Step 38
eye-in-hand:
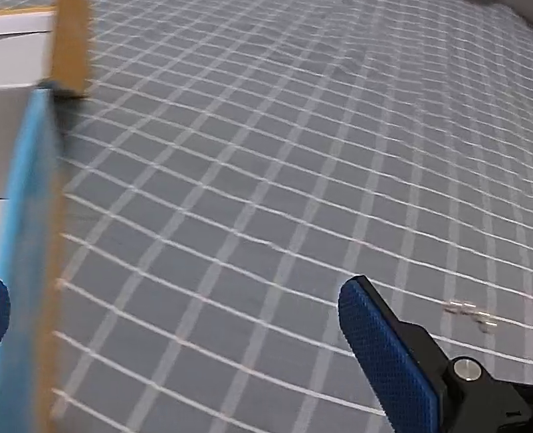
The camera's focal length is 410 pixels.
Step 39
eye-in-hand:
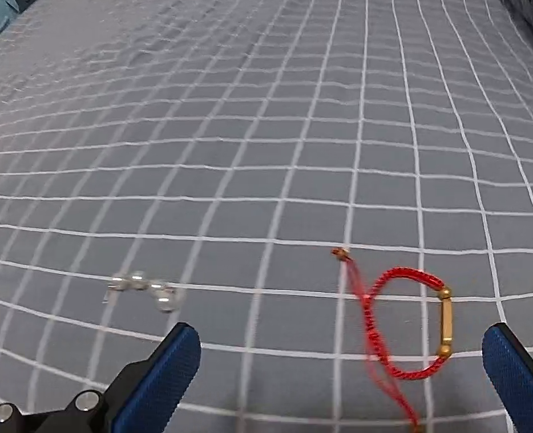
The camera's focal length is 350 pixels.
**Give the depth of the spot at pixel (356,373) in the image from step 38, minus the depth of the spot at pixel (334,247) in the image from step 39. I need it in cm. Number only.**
5.6

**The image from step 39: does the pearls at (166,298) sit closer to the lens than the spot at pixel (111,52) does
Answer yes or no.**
yes

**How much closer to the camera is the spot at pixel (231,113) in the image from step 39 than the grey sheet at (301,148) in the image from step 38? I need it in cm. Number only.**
10.0

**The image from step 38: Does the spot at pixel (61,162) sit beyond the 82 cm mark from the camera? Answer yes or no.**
no

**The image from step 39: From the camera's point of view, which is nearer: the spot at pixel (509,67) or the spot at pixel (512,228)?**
spot at pixel (512,228)

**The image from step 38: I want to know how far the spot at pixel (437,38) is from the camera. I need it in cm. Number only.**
76.0

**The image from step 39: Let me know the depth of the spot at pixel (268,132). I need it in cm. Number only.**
31.9

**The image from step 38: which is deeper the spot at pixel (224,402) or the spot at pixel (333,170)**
spot at pixel (333,170)

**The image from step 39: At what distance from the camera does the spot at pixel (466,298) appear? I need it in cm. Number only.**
18.4

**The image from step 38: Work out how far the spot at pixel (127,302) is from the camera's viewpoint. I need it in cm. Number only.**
28.4

